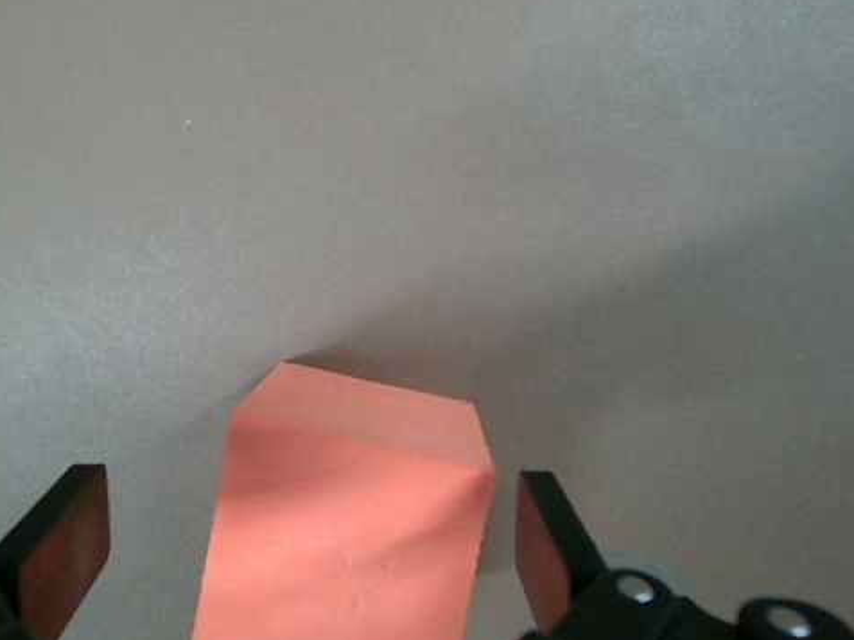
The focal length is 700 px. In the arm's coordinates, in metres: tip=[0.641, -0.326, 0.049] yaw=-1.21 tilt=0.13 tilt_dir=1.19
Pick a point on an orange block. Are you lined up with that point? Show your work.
Orange block: at (354, 502)
Where the gripper would land: (313, 505)
Gap right in the picture: about 0.010 m
Gap up in the picture: about 0.002 m
Picture right, in the arm's axes = (cos(yaw), sin(yaw)) = (cos(-1.21), sin(-1.21)) = (0.353, -0.936)
Picture up, in the arm's axes = (-sin(yaw), cos(yaw)) = (0.936, 0.353)
Move = gap right * picture right + gap up * picture up = 0.010 * (0.353, -0.936) + 0.002 * (0.936, 0.353) = (0.005, -0.009) m
Goal = tip + move = (0.641, -0.326) + (0.005, -0.009) = (0.646, -0.335) m
Distance to move = sqrt(0.005^2 + (-0.009)^2) = 0.010 m
Lined up (within 0.02 m)? 0.010 < 0.02, so yes
